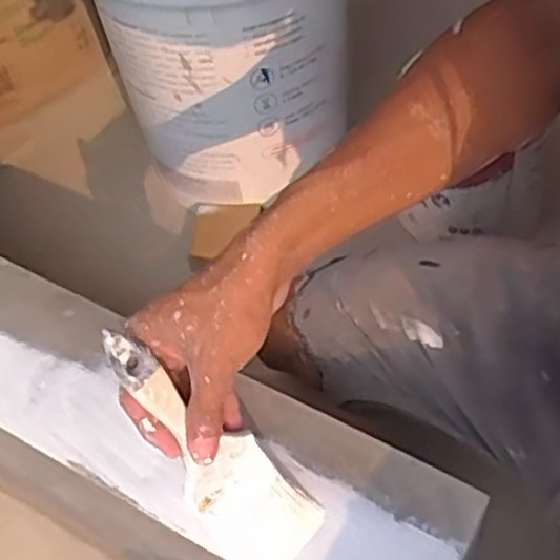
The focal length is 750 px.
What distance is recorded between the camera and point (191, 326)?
453 millimetres

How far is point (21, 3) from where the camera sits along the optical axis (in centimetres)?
103.9

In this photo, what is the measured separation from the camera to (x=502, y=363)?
0.52 meters

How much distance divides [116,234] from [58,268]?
0.311 ft

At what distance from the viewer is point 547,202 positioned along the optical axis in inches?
38.82

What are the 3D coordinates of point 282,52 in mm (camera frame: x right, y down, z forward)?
(3, -245, 803)

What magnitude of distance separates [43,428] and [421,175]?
0.35 meters

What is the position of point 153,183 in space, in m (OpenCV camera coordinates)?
(-0.169, -0.130, 1.011)

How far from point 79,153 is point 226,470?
79.7 centimetres

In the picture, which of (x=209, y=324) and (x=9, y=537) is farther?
(x=9, y=537)

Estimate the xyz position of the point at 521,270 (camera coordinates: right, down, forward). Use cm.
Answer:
(18.5, -0.7, 56.4)

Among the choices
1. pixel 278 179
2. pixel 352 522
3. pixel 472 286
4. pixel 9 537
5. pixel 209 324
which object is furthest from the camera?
pixel 278 179

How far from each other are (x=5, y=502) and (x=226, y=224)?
40.5cm

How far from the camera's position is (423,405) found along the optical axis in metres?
0.60

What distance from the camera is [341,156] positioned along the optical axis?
466 mm

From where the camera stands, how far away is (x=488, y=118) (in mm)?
461

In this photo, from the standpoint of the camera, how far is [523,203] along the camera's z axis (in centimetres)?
98.8

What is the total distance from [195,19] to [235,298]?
1.327 feet

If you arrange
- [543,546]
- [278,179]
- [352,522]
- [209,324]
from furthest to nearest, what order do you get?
[278,179] → [543,546] → [352,522] → [209,324]

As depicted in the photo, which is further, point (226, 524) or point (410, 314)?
point (410, 314)

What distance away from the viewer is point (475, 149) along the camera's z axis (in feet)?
1.55

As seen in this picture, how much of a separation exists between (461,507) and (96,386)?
11.80 inches

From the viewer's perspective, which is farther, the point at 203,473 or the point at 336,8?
the point at 336,8
